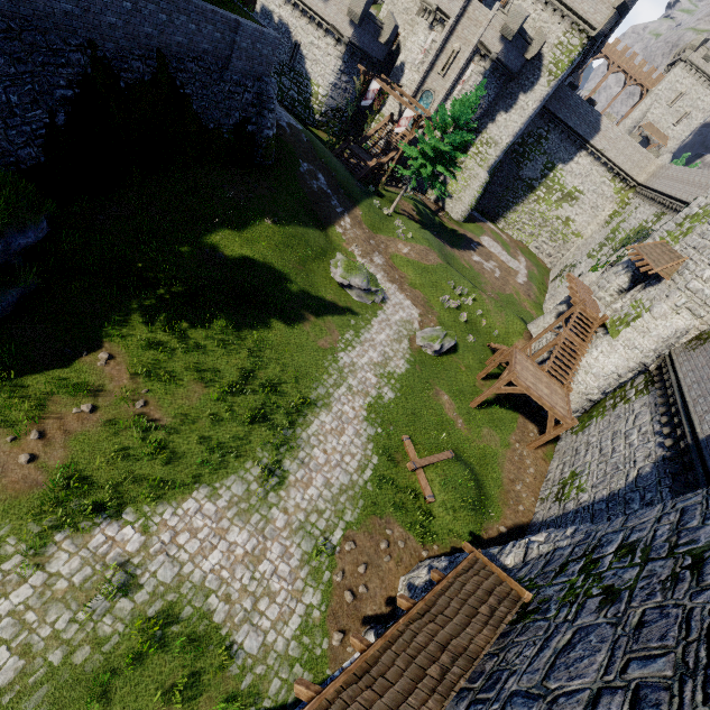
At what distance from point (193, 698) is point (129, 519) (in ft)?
13.9

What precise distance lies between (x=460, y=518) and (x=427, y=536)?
1916mm

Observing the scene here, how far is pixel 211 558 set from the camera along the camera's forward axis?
9.64 m

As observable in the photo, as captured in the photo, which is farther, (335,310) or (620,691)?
(335,310)

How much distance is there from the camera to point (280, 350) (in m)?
15.8

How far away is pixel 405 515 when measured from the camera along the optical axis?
44.9 ft

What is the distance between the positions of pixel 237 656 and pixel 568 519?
12698 mm

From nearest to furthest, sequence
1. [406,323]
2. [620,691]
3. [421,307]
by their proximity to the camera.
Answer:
1. [620,691]
2. [406,323]
3. [421,307]

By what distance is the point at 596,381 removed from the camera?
819 inches

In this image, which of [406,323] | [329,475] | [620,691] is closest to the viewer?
[620,691]

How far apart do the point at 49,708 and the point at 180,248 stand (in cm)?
1404

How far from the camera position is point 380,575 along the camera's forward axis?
11.7m

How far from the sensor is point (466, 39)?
34.4 m

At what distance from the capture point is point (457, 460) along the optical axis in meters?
16.6

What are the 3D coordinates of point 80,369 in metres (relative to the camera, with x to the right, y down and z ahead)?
(-8.42, 0.44, 10.96)

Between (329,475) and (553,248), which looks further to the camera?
(553,248)

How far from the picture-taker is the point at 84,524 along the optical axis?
28.3 feet

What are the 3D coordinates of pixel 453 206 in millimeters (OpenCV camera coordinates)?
(11923, -17967, 43587)

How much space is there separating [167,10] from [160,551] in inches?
736

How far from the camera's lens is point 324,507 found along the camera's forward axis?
40.1ft

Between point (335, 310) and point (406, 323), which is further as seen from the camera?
point (406, 323)

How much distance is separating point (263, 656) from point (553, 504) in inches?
526

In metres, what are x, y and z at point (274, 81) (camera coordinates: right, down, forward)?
(-4.61, -15.56, 20.41)
